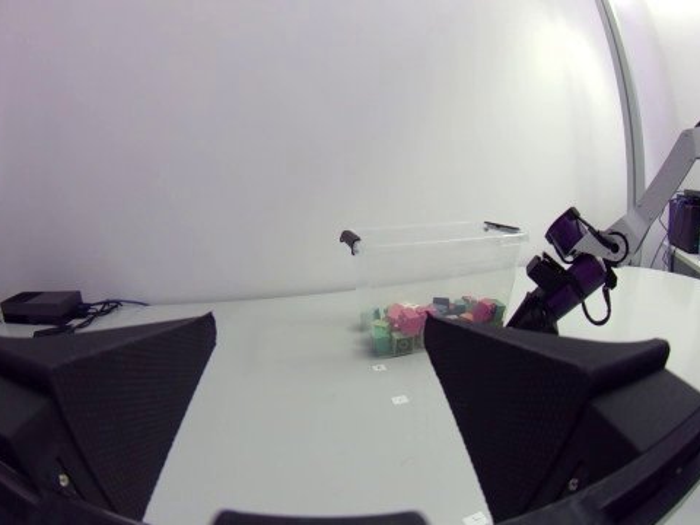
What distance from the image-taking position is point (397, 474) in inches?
10.38

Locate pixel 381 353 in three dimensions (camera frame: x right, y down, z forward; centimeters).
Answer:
(4.9, 13.8, 48.7)

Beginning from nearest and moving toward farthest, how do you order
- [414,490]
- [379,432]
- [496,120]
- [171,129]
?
[414,490], [379,432], [171,129], [496,120]

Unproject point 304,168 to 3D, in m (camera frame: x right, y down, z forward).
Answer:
(-0.107, -0.221, 0.751)

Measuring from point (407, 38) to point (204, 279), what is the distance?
824mm

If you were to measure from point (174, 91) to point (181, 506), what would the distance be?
810 millimetres

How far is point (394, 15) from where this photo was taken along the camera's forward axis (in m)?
0.705

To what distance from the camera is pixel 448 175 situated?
83.8 cm

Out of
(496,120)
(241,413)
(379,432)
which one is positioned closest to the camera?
(379,432)

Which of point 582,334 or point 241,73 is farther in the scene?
point 241,73

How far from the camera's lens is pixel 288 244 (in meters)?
0.782

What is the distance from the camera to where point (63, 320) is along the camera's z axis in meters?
0.552

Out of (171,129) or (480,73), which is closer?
(171,129)

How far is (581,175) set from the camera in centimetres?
96.1

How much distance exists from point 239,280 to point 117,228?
0.348 m

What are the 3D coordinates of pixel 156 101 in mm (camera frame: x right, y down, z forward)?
(-461, -385, 628)

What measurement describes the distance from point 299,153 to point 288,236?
201 mm

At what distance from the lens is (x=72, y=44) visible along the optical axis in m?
0.510

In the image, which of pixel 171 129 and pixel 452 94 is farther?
pixel 452 94

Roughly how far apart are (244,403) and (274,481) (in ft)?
0.464

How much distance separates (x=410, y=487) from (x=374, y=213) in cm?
65.5

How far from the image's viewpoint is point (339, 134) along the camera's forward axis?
0.750 metres

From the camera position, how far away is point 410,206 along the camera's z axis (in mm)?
833
